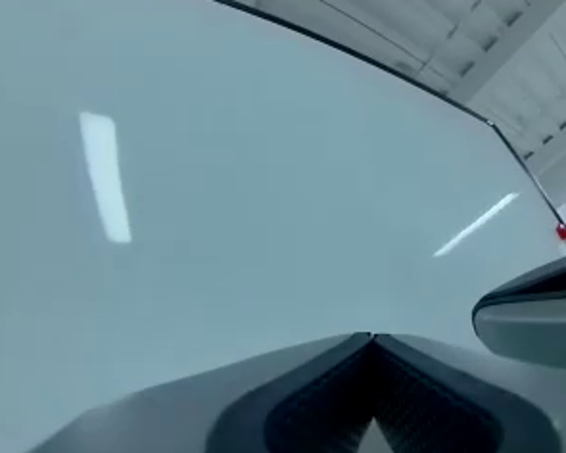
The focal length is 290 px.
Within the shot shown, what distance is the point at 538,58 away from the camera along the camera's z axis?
1.32 meters

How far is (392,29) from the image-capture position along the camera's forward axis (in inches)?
51.81

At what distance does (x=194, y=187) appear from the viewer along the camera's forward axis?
159 millimetres

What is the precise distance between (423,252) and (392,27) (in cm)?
165.0

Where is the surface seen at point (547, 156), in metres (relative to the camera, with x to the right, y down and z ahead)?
(2.622, -0.669, 2.074)

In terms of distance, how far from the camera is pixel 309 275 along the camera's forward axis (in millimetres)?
154

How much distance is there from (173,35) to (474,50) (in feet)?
6.45

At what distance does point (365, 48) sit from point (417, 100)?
1.39 meters

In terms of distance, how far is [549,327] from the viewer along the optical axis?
0.260 ft

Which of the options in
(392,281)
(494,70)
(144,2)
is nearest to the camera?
(392,281)

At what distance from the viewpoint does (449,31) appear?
128.1 centimetres

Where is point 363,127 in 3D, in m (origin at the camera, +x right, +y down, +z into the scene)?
(0.074, -0.094, 0.257)

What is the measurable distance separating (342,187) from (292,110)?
8.3cm

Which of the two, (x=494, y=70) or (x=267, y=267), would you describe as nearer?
(x=267, y=267)

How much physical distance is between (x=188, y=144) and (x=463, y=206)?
244 mm

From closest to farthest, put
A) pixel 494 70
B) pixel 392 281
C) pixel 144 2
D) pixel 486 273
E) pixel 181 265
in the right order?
pixel 181 265 < pixel 392 281 < pixel 486 273 < pixel 144 2 < pixel 494 70

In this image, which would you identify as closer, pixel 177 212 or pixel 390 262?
pixel 177 212

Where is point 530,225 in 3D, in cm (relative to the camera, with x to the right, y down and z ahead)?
(30.8, 0.7, 28.2)

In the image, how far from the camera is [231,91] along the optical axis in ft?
0.71

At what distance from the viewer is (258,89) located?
23.1 centimetres

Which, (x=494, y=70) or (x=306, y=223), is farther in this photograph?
(x=494, y=70)

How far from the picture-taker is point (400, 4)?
3.889ft

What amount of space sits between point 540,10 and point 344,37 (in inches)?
48.49
